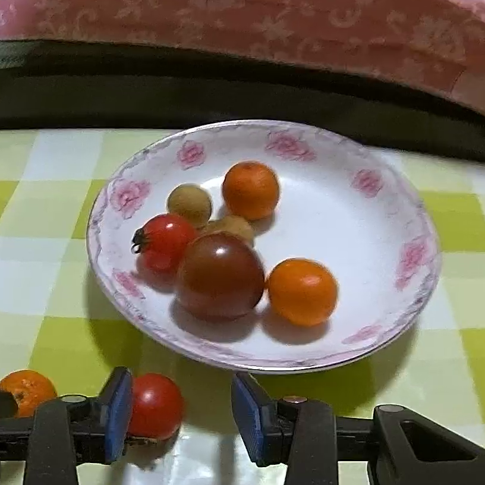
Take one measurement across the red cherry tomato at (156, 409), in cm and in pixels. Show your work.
Actual size ≈ 2.7 cm
Endpoints: (153, 439), (160, 374)
Apparent size = √((160 - 153)² + (439 - 374)²) = 65 px
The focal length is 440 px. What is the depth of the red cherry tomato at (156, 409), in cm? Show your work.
Depth = focal length × actual size / apparent size = 440 × 2.7 / 65 = 18.3 cm
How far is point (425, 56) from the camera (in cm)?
25.2
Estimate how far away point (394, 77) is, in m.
0.266
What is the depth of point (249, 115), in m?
0.306
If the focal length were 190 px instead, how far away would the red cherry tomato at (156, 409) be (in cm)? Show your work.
Depth = focal length × actual size / apparent size = 190 × 2.7 / 65 = 7.9 cm
